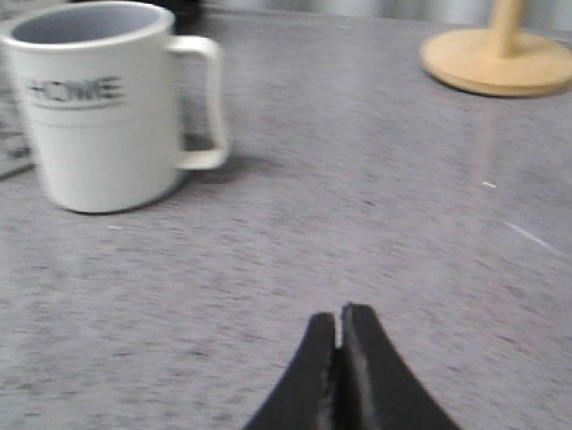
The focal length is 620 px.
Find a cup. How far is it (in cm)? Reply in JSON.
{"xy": [90, 64], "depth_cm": 29.6}
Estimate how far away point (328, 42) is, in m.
0.598
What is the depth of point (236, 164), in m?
0.391
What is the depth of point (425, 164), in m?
0.391
